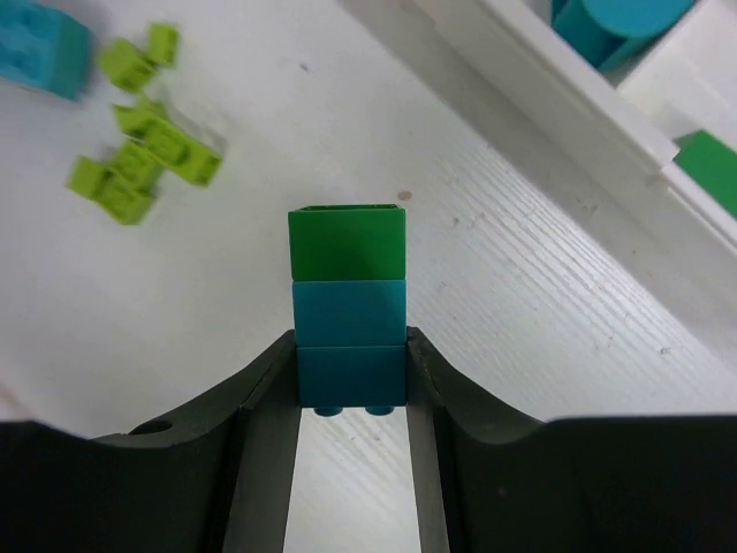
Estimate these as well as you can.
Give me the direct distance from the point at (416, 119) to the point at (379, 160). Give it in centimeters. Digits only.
2.3
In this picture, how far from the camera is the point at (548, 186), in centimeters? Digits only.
19.1
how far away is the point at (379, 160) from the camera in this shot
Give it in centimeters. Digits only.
19.6
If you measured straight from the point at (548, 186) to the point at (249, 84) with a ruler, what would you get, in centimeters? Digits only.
13.6
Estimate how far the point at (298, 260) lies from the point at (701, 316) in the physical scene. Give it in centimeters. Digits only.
17.4
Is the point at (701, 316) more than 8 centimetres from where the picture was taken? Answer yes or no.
yes
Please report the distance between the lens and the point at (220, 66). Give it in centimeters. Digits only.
19.9
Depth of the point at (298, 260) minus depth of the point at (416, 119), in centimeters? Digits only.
-7.1
